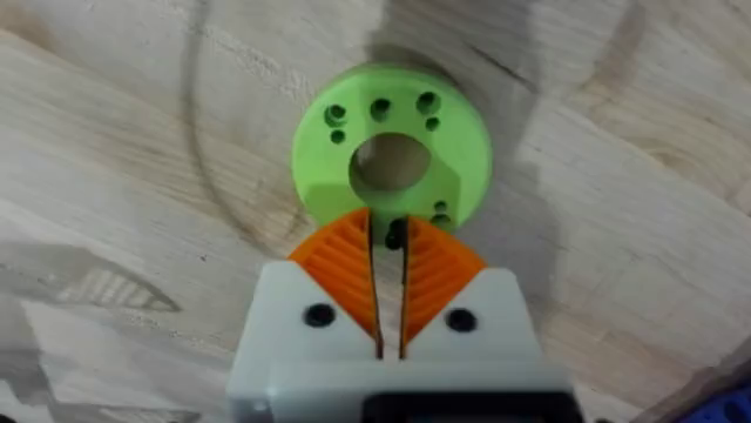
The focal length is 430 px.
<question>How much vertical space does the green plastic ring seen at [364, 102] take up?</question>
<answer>Its top is 2 cm up.</answer>
